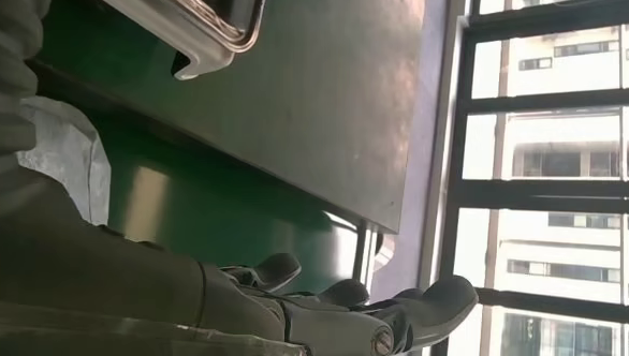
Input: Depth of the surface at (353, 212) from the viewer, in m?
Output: 0.505m
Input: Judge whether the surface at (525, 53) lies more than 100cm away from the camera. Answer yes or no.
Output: Yes
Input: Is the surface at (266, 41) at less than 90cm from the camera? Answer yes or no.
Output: Yes
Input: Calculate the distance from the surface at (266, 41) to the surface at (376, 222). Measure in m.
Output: 0.252m
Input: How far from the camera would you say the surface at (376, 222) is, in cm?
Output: 53.7cm
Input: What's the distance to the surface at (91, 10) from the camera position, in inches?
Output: 10.4in
